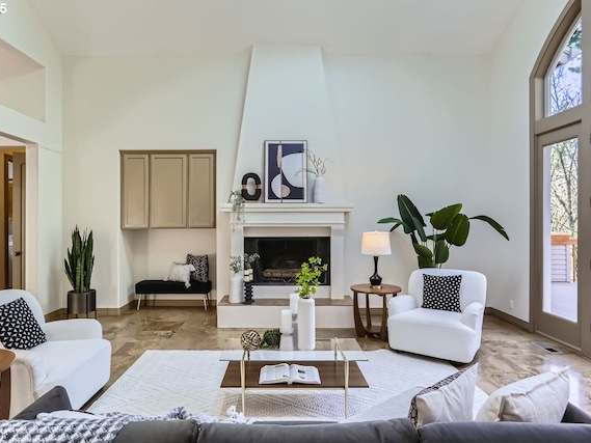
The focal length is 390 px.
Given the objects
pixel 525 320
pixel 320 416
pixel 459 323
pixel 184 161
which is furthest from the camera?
pixel 184 161

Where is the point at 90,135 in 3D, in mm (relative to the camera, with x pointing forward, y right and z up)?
(5919, -3134, 1320)

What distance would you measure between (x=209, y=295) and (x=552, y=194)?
5.12m

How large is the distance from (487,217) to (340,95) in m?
2.81

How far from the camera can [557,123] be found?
4537 millimetres

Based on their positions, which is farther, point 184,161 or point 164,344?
point 184,161

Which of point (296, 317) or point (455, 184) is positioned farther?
point (455, 184)

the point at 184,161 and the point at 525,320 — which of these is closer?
the point at 525,320

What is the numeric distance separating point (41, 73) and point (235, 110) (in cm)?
279

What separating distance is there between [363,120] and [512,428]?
5.38m

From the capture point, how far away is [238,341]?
10.8 ft

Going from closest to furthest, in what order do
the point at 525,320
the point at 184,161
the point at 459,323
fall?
the point at 459,323 → the point at 525,320 → the point at 184,161

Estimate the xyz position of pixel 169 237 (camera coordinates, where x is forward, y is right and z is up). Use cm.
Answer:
(664, -216, -27)

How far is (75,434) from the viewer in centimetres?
109

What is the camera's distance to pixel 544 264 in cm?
487

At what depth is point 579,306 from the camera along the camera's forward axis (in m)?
4.22

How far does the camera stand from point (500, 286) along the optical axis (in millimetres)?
5728

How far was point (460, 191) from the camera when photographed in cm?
601

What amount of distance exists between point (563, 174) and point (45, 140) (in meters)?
6.76

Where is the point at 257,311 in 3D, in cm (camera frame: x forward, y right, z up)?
(526, -52, -122)

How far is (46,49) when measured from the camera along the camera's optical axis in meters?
5.52

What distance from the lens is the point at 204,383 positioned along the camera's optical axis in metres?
3.41

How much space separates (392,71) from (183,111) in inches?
129
